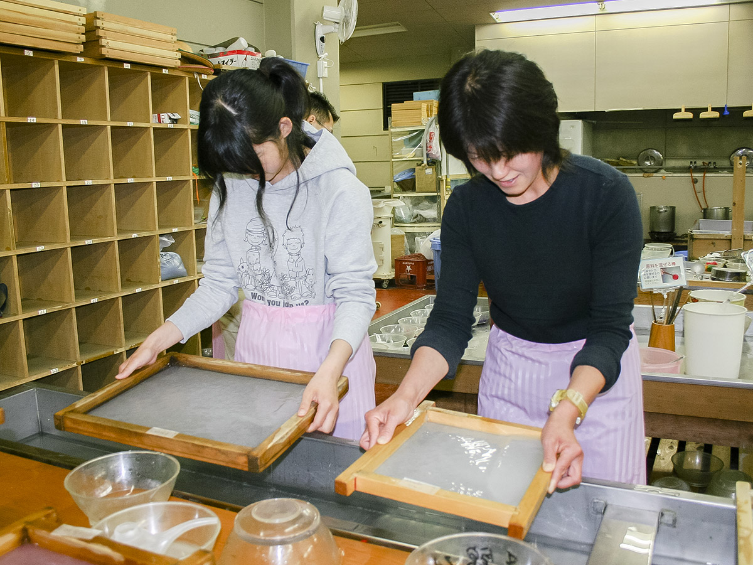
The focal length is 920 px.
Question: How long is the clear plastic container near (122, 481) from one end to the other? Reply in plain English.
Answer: At its longest, the clear plastic container near (122, 481) measures roughly 18 cm.

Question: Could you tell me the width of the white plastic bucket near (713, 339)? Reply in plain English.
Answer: The breadth of the white plastic bucket near (713, 339) is about 19 cm.

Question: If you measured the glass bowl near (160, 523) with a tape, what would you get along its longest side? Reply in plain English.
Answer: Measured along its longest side, the glass bowl near (160, 523) is about 18 cm.

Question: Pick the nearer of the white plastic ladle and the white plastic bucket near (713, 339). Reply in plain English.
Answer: Of the white plastic ladle and the white plastic bucket near (713, 339), the lower depth value goes to the white plastic ladle.

